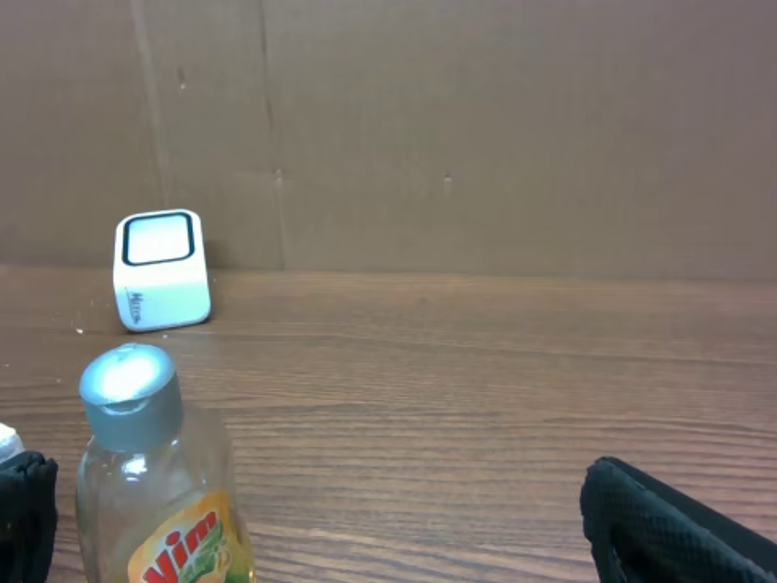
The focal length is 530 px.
> If the photo is cropped starting at the upper edge, would the bottle seen at (162, 531) be removed before the white barcode scanner seen at (162, 292)?
1) no 2) yes
1)
> To line up the gripper with the bottle seen at (162, 531), which way, left or right, should the bottle seen at (162, 531) be moved in the camera's view?
1) right 2) left
1)
